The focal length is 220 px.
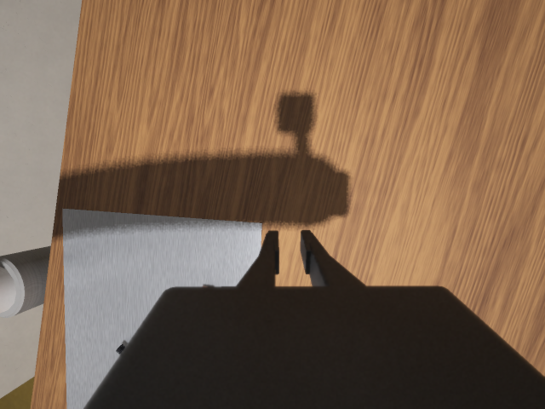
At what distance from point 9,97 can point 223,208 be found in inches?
24.30

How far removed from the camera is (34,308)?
2.119 ft

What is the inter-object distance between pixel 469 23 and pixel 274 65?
184 millimetres

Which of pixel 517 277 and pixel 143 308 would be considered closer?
pixel 517 277

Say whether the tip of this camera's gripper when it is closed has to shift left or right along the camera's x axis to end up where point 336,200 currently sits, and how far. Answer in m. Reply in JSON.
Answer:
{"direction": "right", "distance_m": 0.058}

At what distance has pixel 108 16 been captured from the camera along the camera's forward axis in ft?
0.931

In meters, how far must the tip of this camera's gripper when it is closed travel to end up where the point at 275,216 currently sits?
0.111

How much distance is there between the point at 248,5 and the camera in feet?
0.811

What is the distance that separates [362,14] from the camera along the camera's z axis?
0.225m

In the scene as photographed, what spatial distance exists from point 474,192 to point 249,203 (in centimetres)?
22.4

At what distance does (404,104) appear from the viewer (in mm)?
221

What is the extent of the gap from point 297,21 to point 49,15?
26.27 inches

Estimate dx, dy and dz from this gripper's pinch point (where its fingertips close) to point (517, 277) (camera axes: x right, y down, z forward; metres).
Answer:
(0.219, 0.045, 0.066)

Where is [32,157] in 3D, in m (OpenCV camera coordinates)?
(-0.596, -0.118, 0.559)

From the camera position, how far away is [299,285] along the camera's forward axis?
0.254 metres

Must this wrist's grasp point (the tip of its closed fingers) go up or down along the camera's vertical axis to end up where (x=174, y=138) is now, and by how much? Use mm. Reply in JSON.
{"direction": "up", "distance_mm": 104}

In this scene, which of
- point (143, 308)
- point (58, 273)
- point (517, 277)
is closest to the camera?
point (517, 277)

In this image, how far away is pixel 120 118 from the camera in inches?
11.38

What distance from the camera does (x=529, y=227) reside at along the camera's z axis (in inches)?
8.13

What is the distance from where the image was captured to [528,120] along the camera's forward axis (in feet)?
0.663

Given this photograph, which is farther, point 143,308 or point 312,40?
point 143,308

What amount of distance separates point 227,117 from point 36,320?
2.865 feet

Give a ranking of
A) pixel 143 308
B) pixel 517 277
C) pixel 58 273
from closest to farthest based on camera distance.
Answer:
1. pixel 517 277
2. pixel 143 308
3. pixel 58 273

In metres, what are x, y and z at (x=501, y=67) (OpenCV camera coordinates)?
(0.207, -0.124, 0.204)

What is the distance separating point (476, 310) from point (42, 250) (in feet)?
1.933

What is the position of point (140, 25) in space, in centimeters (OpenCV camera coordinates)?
(-16.2, -22.0, 27.6)

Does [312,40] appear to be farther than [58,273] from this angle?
No
